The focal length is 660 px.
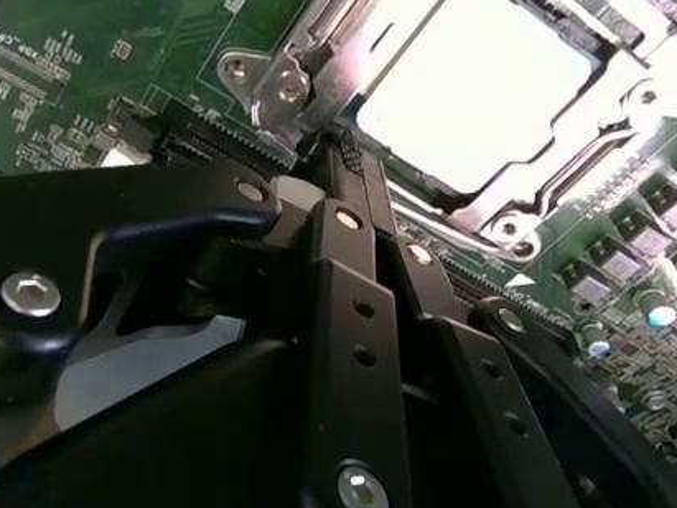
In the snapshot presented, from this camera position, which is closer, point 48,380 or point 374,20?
point 48,380

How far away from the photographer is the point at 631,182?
0.579ft

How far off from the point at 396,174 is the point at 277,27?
1.90 inches

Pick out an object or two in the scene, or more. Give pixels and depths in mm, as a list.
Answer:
- cpu [475, 84]: 150 mm
- metal retention bracket [312, 58]: 149 mm

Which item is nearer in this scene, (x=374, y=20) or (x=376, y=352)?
(x=376, y=352)

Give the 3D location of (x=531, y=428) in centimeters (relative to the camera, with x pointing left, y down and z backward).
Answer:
(-2.5, 2.3, -9.0)

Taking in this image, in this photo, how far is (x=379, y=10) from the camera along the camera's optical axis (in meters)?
0.140

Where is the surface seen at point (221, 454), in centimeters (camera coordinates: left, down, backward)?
(1.3, 2.2, -7.1)

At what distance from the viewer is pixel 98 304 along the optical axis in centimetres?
9.4

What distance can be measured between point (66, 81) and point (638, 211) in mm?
155

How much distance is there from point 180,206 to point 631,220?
0.133 metres

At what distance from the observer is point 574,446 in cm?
10.5

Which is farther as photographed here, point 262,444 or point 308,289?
point 308,289

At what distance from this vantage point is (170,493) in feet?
0.212

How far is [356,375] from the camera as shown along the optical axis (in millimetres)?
82

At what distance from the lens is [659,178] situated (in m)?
0.176

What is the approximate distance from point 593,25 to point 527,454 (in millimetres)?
100

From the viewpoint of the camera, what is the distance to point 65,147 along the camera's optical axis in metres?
0.168
